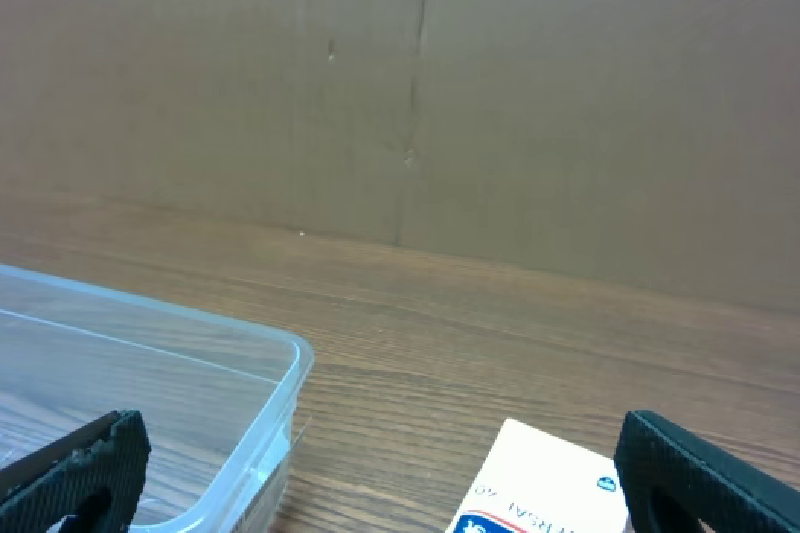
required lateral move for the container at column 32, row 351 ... left
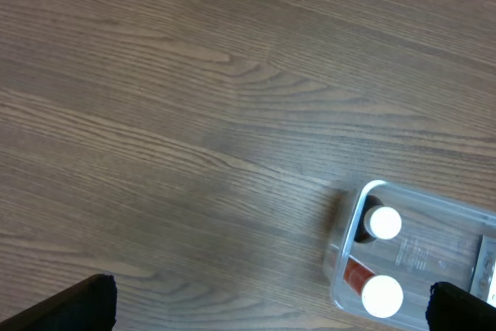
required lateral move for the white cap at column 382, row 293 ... right
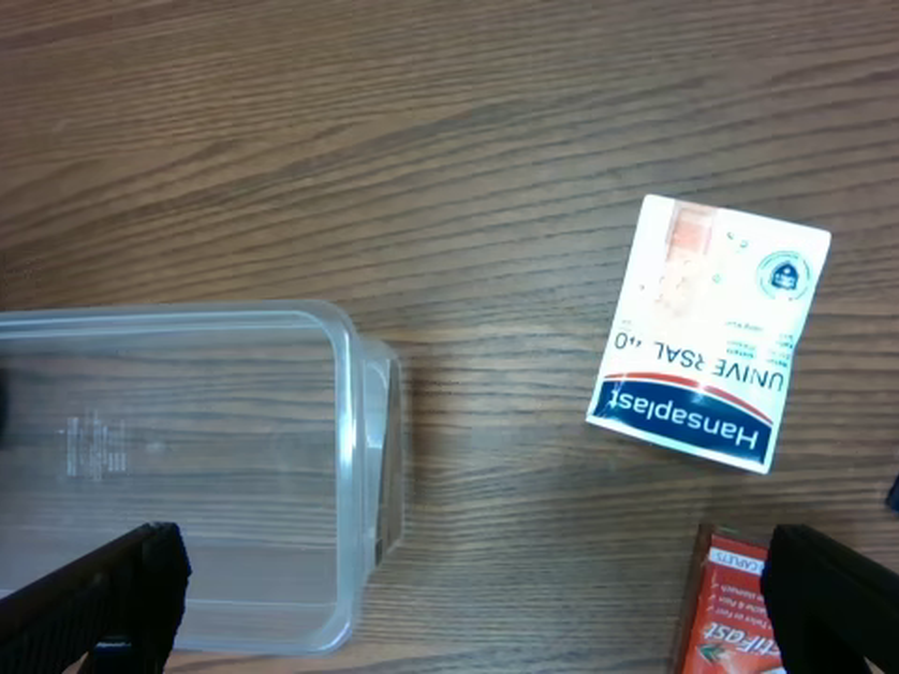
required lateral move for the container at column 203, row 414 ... left
